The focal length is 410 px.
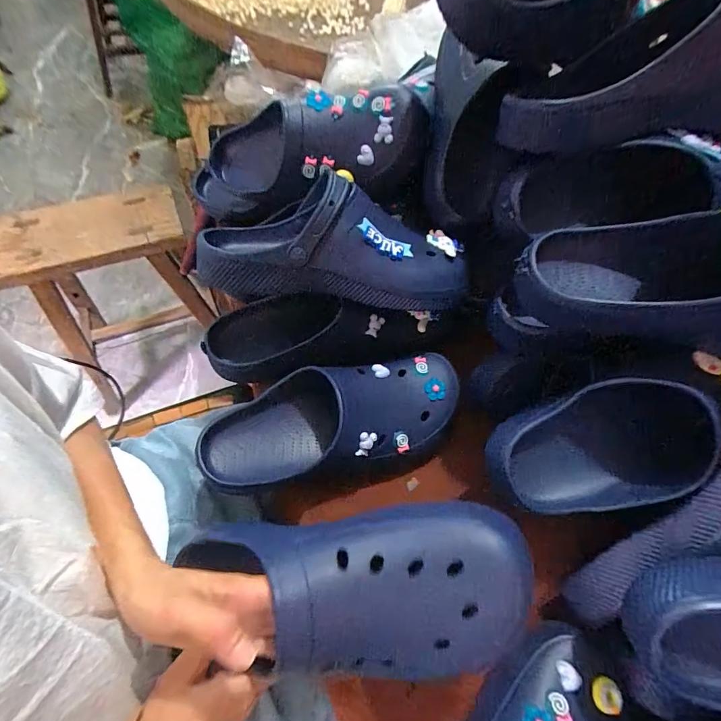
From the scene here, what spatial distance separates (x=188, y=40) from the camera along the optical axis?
1.41 m

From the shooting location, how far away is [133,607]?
0.849ft

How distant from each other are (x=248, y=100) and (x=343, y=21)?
0.45 metres

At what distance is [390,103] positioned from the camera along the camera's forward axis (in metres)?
0.43

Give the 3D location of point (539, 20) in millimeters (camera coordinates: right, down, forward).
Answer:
(156, -295, 353)

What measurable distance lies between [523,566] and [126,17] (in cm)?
226.4

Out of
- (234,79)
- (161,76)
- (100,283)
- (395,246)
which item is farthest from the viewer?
(161,76)

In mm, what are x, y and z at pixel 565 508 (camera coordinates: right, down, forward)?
(180, 130, 363)

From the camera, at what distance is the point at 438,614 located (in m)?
0.27

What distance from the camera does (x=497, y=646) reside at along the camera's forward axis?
0.27m

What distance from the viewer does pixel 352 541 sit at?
0.961ft

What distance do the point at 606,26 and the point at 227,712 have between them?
26.54 inches

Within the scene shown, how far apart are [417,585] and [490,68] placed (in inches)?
18.72

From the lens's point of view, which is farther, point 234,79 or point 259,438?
point 234,79

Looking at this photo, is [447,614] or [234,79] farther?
[234,79]

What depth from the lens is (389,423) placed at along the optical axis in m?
0.45

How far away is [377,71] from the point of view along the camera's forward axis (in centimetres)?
63.6

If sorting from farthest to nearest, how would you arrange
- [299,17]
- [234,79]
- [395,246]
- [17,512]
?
[299,17], [234,79], [395,246], [17,512]

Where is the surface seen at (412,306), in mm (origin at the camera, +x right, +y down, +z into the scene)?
(54, -57, 430)

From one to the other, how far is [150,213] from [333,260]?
0.65 meters

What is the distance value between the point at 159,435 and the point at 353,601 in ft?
1.30

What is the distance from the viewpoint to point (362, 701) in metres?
0.39

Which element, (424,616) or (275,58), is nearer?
(424,616)
